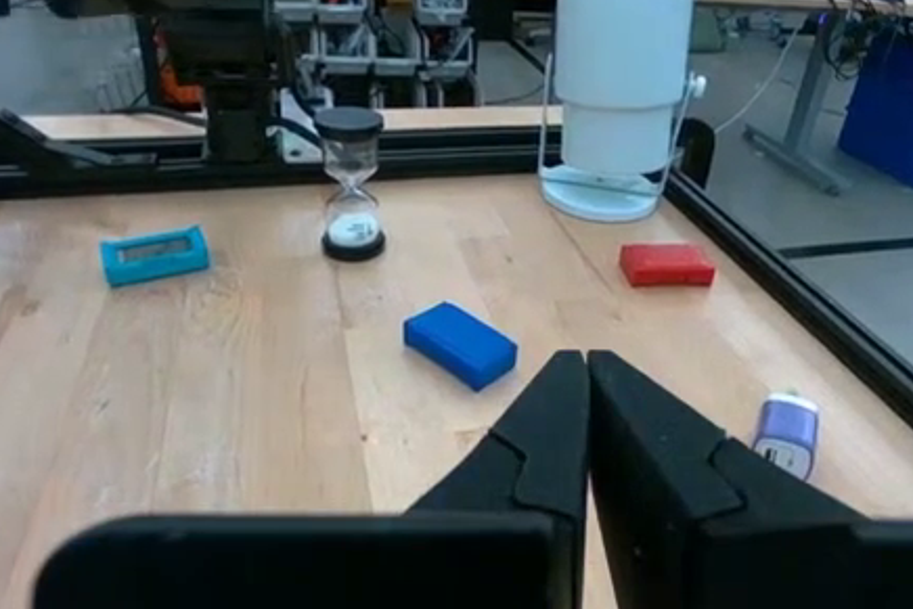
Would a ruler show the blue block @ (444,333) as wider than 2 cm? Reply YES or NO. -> YES
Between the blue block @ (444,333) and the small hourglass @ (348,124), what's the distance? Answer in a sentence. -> From the blue block @ (444,333) to the small hourglass @ (348,124) it is 15.9 cm.
